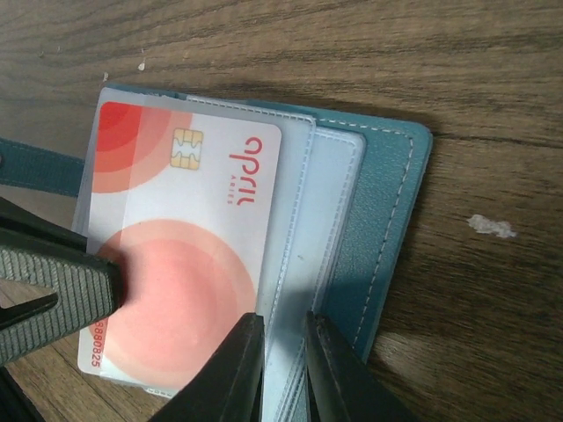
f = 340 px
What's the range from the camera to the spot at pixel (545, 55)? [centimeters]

Approximately 7.4 centimeters.

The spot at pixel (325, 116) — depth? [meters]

Approximately 0.091 meters.

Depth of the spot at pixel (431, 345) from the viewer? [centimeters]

Approximately 8.3 centimeters.

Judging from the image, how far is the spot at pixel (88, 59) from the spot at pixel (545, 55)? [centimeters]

Approximately 21.2 centimeters.

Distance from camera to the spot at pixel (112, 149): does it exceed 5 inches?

Nope.

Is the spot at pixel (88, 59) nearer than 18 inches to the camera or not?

Yep.

